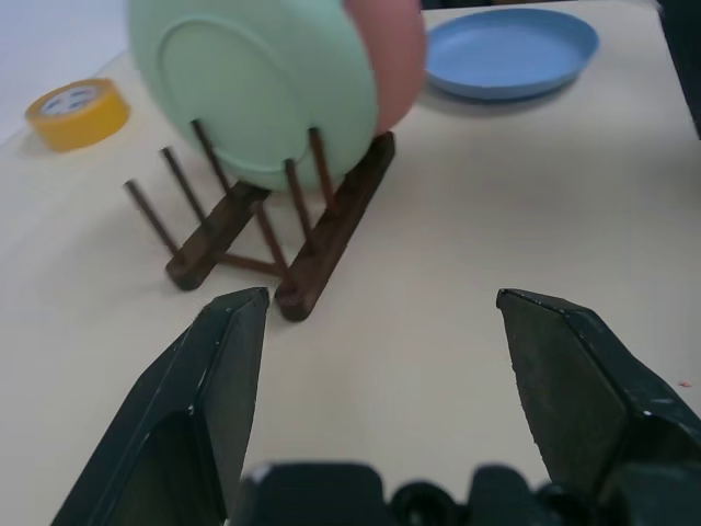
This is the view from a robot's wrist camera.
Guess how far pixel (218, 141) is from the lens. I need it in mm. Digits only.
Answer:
315
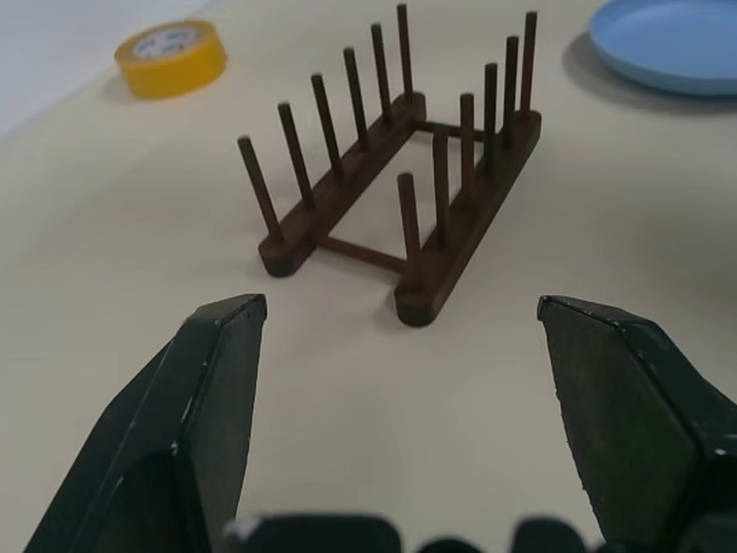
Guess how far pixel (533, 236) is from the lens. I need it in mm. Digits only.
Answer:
327
